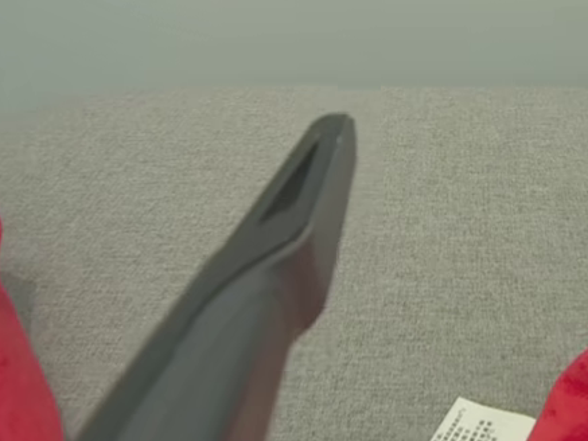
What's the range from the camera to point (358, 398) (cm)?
24.2 centimeters.
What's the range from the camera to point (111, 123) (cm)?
43.3 centimeters.
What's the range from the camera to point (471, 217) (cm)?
29.9 centimeters.
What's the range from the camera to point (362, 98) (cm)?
41.2 centimeters.
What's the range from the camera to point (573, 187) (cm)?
30.5 centimeters.
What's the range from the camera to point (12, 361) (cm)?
25.5 centimeters.
